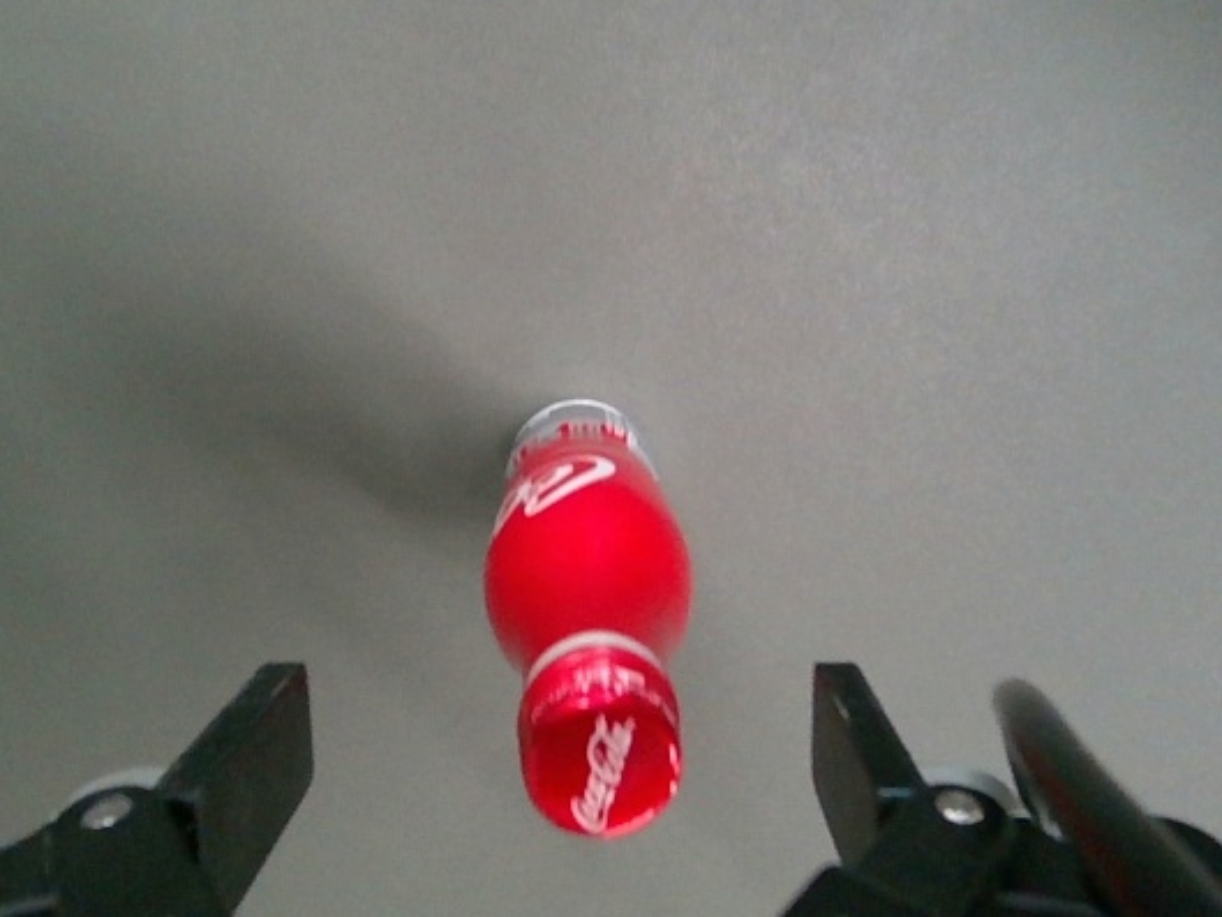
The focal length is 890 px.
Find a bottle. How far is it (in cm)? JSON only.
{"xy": [587, 583], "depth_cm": 15.7}
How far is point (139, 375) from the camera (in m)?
0.297
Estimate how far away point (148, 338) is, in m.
0.295
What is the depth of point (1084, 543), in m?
0.338
